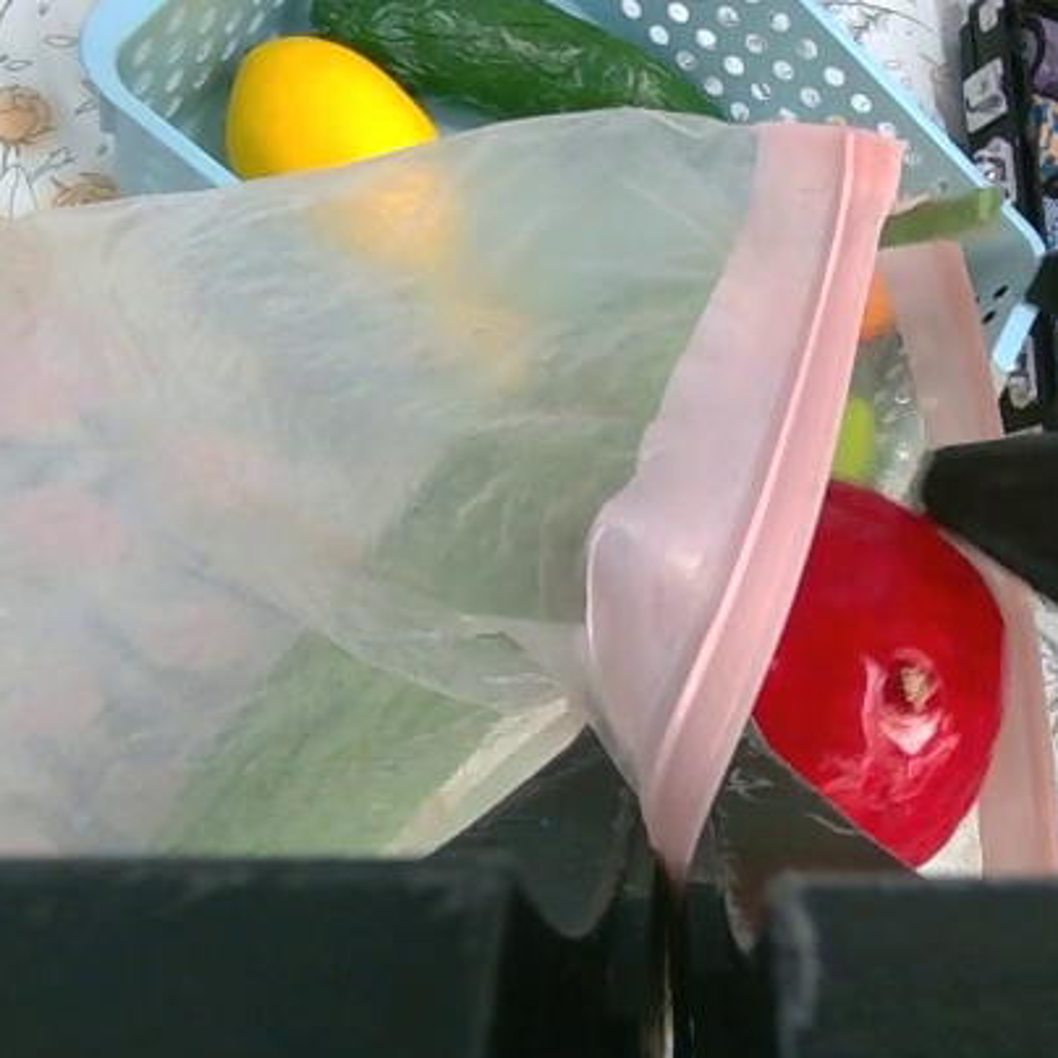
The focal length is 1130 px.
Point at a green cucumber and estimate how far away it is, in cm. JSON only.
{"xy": [475, 45], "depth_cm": 39.3}
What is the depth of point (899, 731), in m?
0.166
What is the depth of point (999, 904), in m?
0.034
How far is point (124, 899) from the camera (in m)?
0.033
